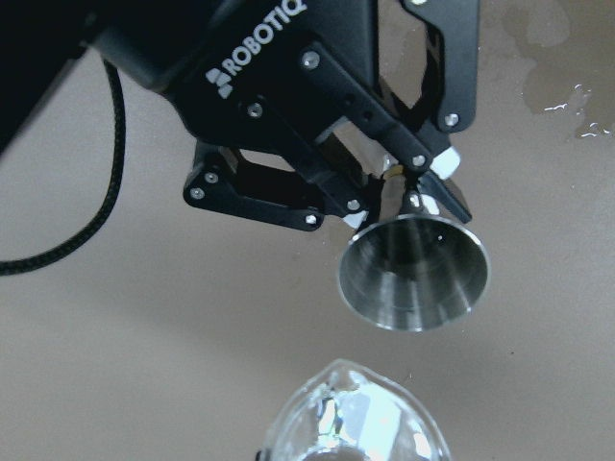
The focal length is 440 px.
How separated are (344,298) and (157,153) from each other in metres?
0.339

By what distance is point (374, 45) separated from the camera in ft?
0.503

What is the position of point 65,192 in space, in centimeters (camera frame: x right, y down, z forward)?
(-26.3, -4.0, 48.2)

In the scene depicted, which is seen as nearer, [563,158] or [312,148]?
[312,148]

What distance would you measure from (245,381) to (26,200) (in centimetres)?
32.6

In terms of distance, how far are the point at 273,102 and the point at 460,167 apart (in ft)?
0.851

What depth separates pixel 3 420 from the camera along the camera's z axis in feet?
2.236

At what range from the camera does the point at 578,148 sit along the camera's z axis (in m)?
0.352

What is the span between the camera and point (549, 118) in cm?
34.8

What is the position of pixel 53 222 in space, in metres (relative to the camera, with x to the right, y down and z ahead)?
(-0.289, -0.008, 0.502)

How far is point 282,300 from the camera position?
474mm

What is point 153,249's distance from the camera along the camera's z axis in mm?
485

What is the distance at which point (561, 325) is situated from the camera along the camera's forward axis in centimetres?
41.5

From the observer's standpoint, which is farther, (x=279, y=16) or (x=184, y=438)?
(x=184, y=438)

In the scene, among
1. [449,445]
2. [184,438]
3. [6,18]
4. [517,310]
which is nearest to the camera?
[6,18]

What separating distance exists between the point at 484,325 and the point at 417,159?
0.308 metres

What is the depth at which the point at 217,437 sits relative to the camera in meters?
0.584

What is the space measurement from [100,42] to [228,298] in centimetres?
37.6

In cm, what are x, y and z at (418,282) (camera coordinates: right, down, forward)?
(4.3, 2.1, 17.2)

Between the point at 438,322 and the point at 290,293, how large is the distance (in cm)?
31.9

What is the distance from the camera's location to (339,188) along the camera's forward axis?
0.186 metres

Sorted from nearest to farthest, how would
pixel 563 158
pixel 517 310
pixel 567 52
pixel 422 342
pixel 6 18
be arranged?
pixel 6 18, pixel 567 52, pixel 563 158, pixel 517 310, pixel 422 342

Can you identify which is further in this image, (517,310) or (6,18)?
(517,310)
